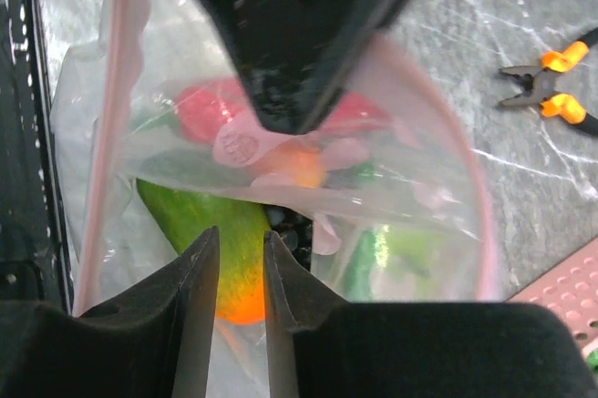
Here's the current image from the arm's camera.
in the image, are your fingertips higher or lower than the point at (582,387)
higher
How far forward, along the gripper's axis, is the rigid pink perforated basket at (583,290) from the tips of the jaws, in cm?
5.4 centimeters
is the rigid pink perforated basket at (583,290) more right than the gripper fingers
yes
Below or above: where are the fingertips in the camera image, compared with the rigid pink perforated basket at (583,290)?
above
